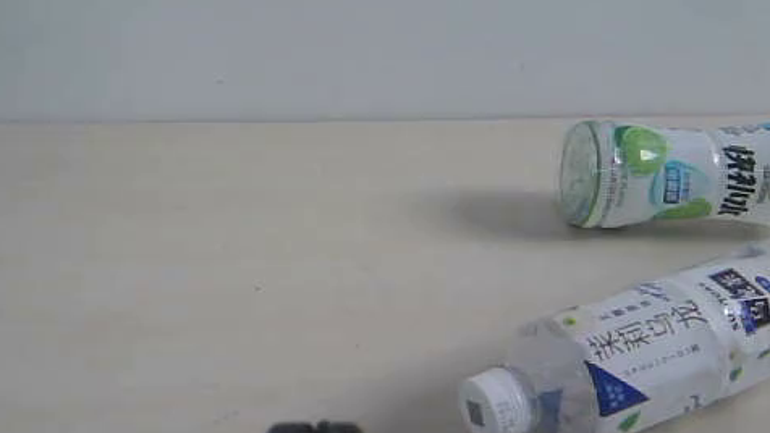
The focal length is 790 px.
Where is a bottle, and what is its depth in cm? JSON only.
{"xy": [592, 374], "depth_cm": 33.1}
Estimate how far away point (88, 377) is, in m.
0.41
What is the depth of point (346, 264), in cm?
49.5
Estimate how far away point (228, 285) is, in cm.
47.6
